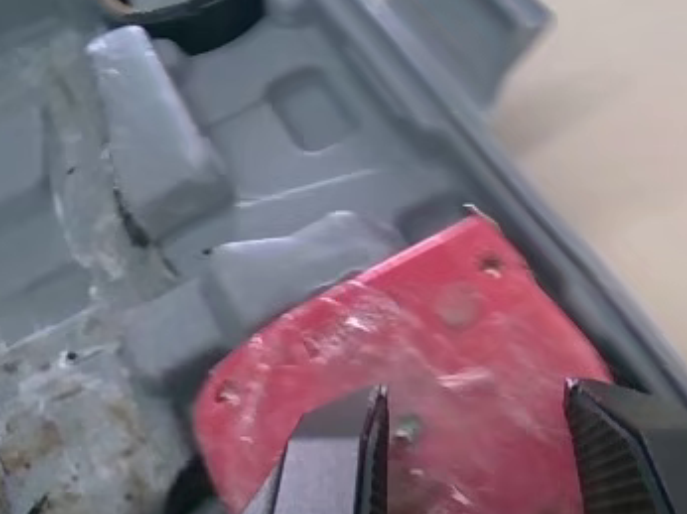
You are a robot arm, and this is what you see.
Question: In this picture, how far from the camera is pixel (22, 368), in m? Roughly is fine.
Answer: Pixel (22, 368) sits about 0.15 meters away.

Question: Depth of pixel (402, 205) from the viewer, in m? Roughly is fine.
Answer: 0.15 meters or so.

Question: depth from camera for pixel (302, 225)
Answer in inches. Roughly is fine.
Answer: Around 6 inches.

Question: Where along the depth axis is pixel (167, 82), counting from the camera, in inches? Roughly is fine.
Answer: The depth is 7 inches.

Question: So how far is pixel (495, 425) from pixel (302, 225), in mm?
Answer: My estimate is 60 millimeters.

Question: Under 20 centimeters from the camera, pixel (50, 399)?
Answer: yep

